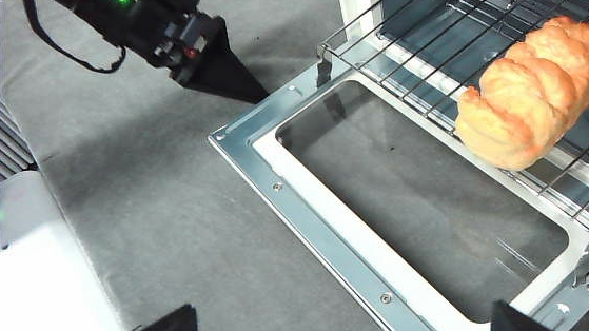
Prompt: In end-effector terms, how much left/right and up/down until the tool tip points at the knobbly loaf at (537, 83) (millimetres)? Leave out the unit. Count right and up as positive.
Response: [+106, +39]

